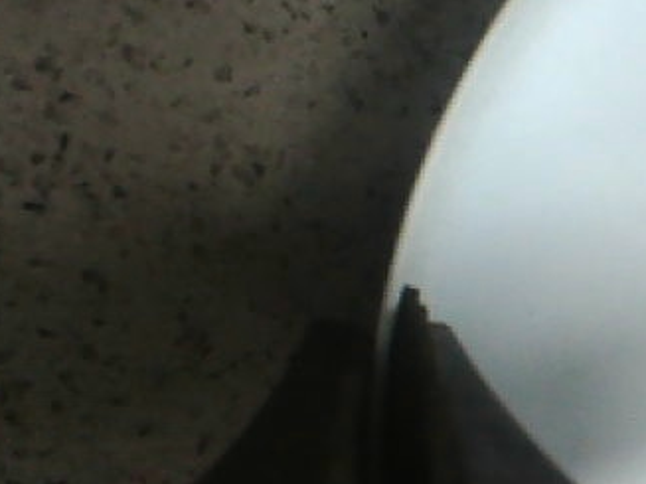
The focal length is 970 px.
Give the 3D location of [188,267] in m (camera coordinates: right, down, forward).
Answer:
(-0.018, 0.003, 0.131)

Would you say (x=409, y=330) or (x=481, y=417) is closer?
(x=481, y=417)

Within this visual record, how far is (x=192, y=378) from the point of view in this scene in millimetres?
132

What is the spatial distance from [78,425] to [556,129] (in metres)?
0.08

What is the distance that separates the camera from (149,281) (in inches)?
5.08

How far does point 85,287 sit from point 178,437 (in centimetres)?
2.3

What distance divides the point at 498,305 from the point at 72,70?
6.7 cm

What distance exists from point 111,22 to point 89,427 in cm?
5.2

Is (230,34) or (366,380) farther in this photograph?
(230,34)

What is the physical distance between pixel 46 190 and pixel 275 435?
5.1 centimetres

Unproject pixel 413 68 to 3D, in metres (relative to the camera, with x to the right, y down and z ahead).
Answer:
(0.013, -0.025, 0.138)

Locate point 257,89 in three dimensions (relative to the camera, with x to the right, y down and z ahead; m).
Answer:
(-0.009, -0.021, 0.132)

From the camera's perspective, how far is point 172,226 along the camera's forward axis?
129mm

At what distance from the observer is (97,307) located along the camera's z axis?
127mm

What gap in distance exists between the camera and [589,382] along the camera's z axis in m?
0.15

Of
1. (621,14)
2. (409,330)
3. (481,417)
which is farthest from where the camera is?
(621,14)

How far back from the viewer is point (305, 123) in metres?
0.13

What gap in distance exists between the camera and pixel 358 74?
0.14 metres

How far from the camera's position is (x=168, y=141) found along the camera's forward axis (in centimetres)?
12.9

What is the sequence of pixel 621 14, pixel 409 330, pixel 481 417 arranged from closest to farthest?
pixel 481 417
pixel 409 330
pixel 621 14

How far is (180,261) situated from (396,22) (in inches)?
1.79

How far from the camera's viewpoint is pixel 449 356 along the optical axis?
11.1 cm

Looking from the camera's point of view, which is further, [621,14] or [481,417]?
[621,14]
